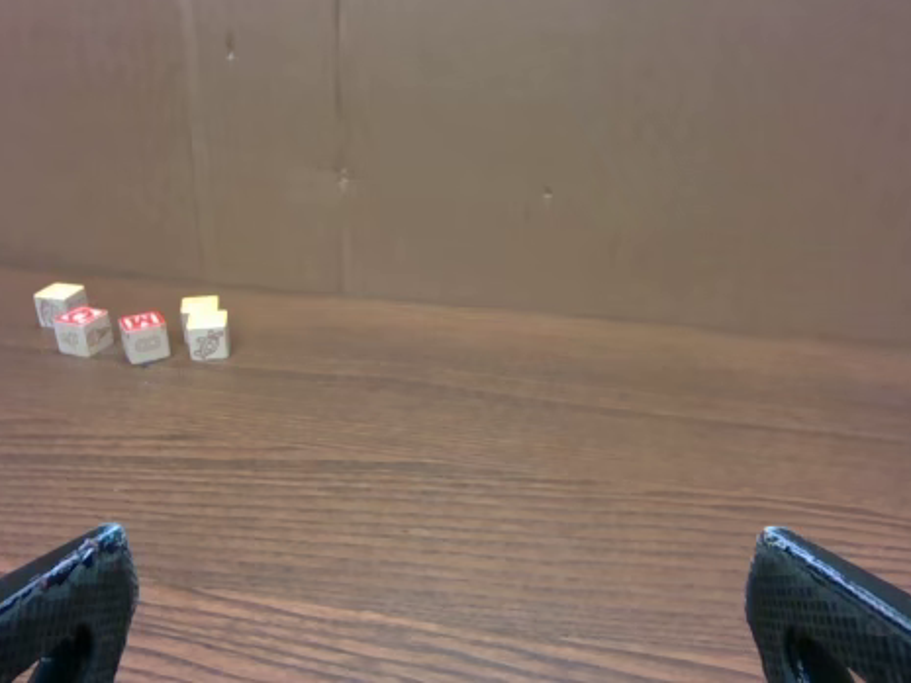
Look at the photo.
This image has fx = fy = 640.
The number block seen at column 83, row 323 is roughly 44 millimetres across.
